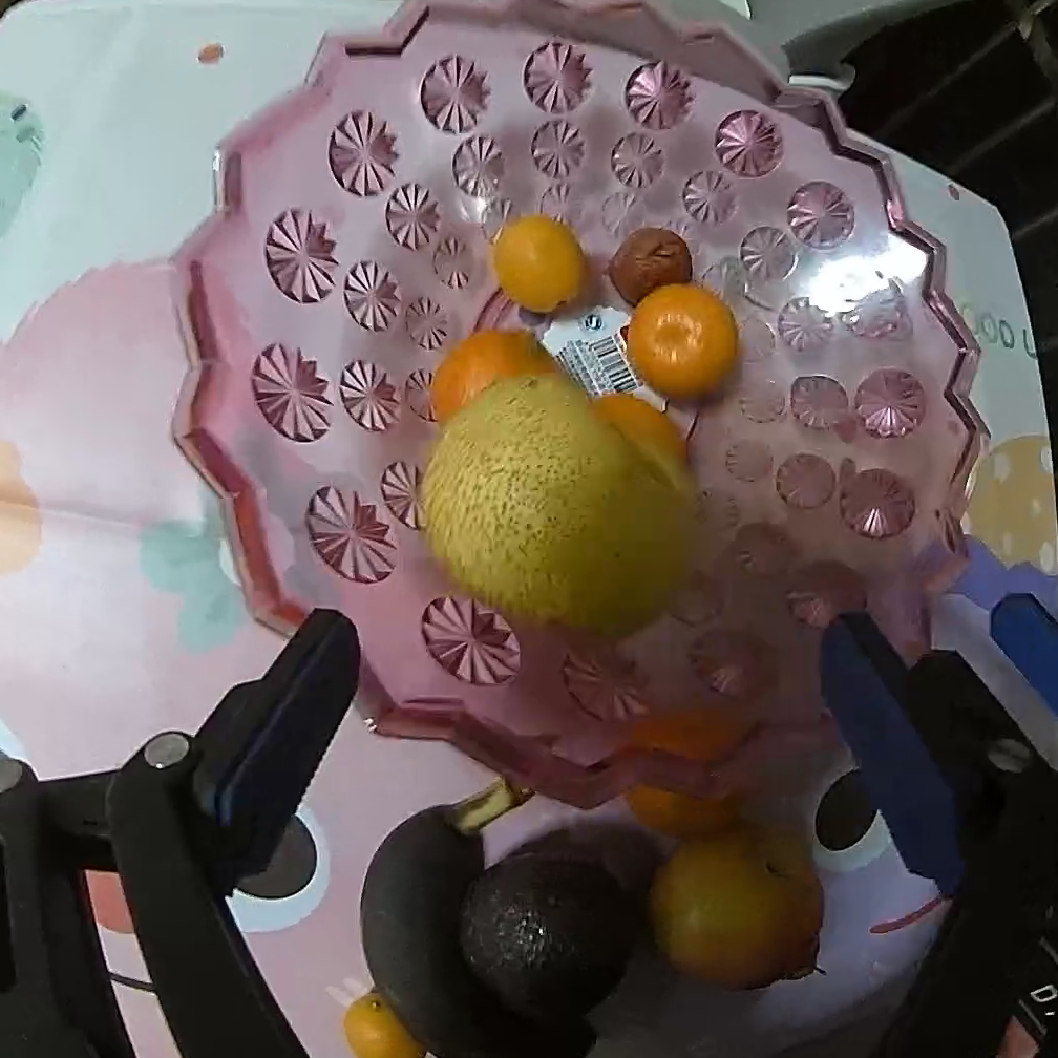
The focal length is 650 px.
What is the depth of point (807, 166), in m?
0.246
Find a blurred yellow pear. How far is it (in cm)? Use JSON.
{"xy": [559, 507], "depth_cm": 15.1}
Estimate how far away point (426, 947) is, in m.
0.155
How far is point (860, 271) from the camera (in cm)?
25.0
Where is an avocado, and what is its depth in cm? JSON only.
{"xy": [538, 932], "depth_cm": 15.0}
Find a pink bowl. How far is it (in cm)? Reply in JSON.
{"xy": [922, 239], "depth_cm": 23.6}
